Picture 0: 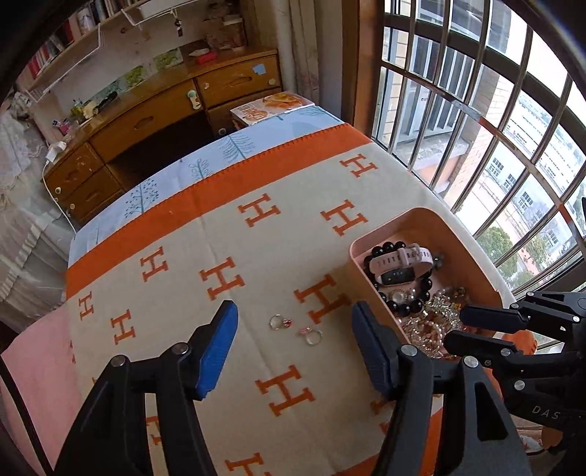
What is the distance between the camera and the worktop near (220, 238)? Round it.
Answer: approximately 11in
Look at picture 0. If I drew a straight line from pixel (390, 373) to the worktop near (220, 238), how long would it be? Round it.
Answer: approximately 10in
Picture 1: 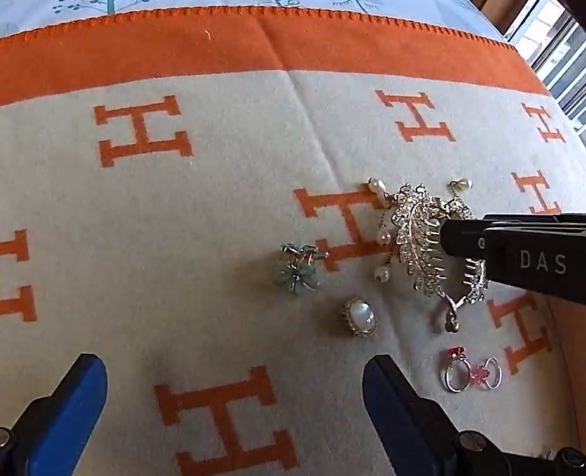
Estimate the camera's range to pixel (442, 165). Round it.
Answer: approximately 9in
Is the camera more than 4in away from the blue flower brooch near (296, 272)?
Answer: yes
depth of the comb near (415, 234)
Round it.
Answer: approximately 7in
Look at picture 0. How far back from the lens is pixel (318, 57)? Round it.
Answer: approximately 26in
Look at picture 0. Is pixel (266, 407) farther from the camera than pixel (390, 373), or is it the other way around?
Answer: pixel (266, 407)
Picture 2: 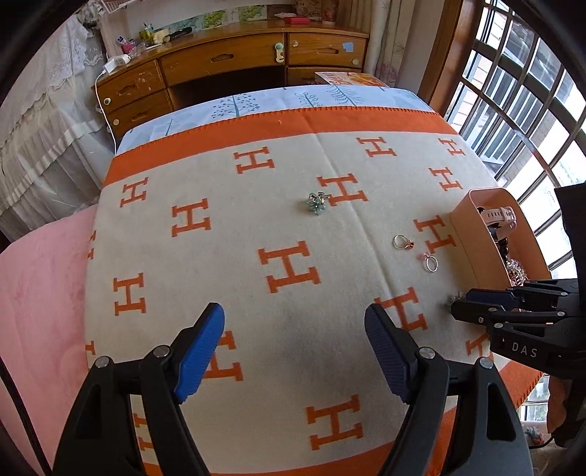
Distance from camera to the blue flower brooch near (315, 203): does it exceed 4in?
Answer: yes
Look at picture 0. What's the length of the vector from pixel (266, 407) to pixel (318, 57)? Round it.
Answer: approximately 42in
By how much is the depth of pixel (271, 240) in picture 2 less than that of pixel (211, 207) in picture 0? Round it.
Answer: 4in
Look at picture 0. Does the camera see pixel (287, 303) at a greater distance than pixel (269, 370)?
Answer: yes
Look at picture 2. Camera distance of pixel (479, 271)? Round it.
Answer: approximately 8in
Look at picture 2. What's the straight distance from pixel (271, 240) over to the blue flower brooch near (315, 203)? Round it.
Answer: approximately 2in
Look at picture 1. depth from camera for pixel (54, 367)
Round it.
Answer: approximately 5in
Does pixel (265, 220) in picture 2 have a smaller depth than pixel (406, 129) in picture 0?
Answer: yes
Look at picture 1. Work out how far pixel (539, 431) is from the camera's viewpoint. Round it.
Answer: approximately 7in
